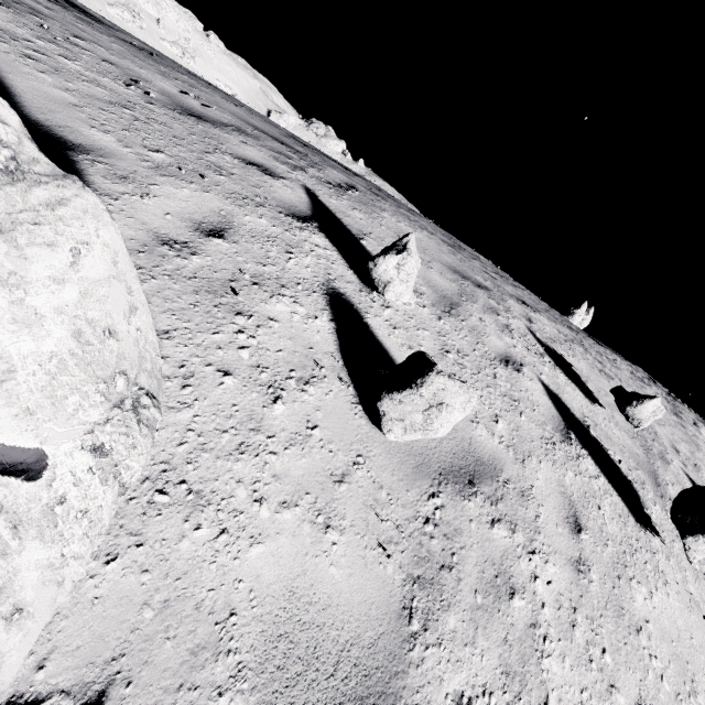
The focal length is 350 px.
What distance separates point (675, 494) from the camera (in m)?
5.43

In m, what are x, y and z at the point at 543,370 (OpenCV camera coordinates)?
(2.91, 0.28, 5.37)

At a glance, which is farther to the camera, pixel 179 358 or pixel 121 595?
pixel 179 358

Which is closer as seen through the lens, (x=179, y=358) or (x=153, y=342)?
(x=153, y=342)

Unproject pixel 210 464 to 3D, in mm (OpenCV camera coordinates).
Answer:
(-718, 567, 1789)

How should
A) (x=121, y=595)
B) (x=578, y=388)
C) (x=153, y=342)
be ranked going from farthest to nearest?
1. (x=578, y=388)
2. (x=153, y=342)
3. (x=121, y=595)

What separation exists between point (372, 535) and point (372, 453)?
1.72 ft

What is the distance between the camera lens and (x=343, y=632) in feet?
5.50

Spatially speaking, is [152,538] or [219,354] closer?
[152,538]

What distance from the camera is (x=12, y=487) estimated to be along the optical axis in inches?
46.9

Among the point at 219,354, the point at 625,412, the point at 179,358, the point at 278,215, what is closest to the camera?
the point at 179,358

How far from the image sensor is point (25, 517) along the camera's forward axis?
120 centimetres

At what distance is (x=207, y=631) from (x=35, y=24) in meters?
6.00

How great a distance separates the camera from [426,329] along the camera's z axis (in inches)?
155

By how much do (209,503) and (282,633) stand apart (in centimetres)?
65

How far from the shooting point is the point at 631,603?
10.2 feet

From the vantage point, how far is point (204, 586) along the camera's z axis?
1.49 metres

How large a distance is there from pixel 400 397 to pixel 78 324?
5.95 ft

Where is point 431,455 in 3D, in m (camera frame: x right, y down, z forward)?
(0.61, 0.80, 2.72)

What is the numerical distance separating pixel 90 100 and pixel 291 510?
13.1 feet

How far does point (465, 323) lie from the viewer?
472cm

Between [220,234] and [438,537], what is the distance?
2.78 metres

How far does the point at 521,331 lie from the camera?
19.6 feet
